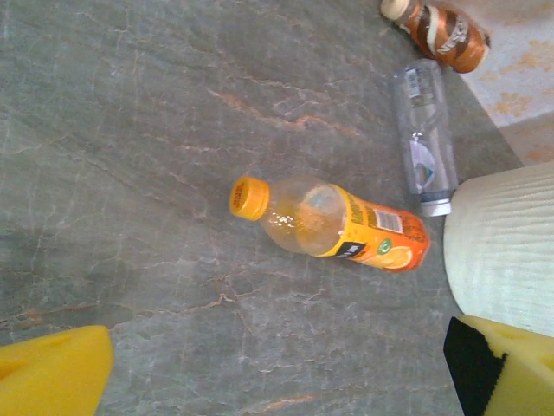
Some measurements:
Prompt: How much is the width of the bottle at (x=306, y=214) in cm? Leave out the unit.
Response: 5.8

Prompt: the depth at the yellow cap at (x=248, y=199) in cm? Leave out the unit.
Response: 23.8

Prompt: Please compare the bottle at (x=306, y=214) and the white cap at (x=434, y=208) and say which is nearer to the camera.
Response: bottle

